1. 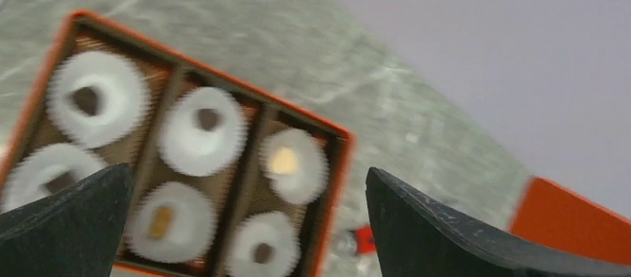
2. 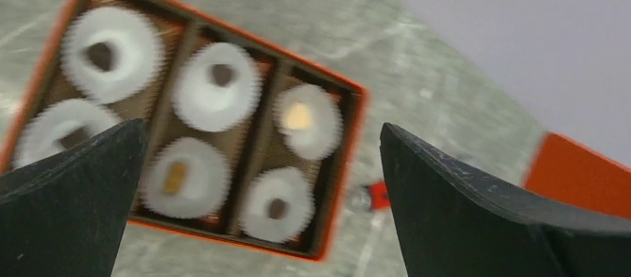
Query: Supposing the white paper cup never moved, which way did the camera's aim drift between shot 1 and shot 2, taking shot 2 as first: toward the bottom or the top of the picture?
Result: The top.
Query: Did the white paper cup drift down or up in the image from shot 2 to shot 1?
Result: Down.
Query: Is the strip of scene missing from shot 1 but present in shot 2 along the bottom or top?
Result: Bottom.
